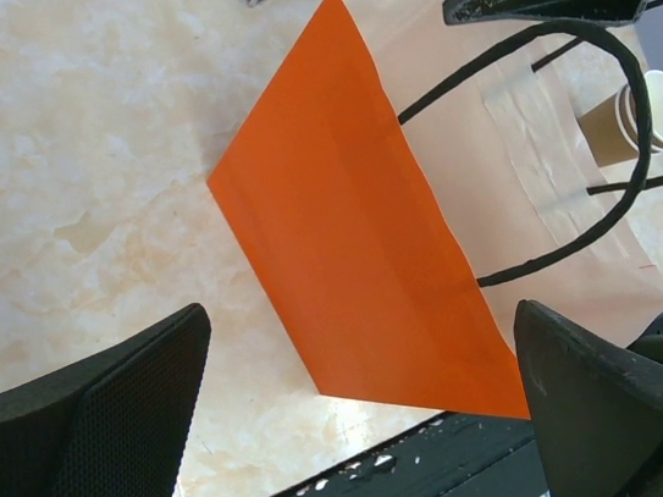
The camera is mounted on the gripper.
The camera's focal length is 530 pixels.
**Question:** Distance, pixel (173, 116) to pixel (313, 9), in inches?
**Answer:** Approx. 7.5 in.

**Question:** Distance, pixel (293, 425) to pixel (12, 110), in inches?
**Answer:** Approx. 13.1 in.

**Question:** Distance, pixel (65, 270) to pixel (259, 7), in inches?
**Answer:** Approx. 11.8 in.

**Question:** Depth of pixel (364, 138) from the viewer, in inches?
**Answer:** Approx. 10.3 in.

